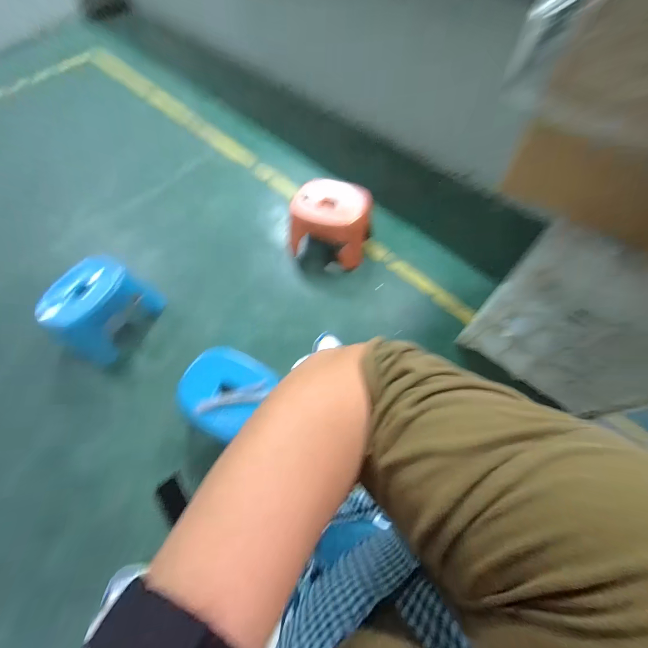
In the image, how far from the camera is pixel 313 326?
106.1cm

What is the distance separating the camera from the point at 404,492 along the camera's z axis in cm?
17.0

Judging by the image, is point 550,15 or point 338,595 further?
point 550,15

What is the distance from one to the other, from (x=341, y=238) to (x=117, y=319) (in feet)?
2.67

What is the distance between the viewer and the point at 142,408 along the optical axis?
102.6 cm

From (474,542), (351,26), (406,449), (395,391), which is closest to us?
(474,542)

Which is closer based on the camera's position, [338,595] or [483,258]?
[338,595]

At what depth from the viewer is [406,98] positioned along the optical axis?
4.973 ft

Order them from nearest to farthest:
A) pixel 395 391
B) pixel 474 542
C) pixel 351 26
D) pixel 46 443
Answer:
pixel 474 542 → pixel 395 391 → pixel 46 443 → pixel 351 26

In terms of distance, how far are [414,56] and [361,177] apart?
59.9 cm

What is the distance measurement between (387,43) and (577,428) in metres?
1.91

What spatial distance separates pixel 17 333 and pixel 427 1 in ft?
7.64

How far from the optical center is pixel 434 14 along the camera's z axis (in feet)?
4.32

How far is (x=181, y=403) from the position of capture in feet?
2.50

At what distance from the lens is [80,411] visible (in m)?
0.95

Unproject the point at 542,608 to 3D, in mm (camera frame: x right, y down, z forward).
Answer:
(86, 112, 119)

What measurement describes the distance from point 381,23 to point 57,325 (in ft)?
6.05

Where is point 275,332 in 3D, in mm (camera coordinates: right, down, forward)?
(-170, 28, 1059)

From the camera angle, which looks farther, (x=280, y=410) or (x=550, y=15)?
(x=550, y=15)

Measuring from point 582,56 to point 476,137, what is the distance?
0.87 metres

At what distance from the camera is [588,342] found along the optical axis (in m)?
0.73

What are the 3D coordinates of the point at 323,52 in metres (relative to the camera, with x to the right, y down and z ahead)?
(-0.003, -1.406, 1.575)

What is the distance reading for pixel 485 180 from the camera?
4.567 feet
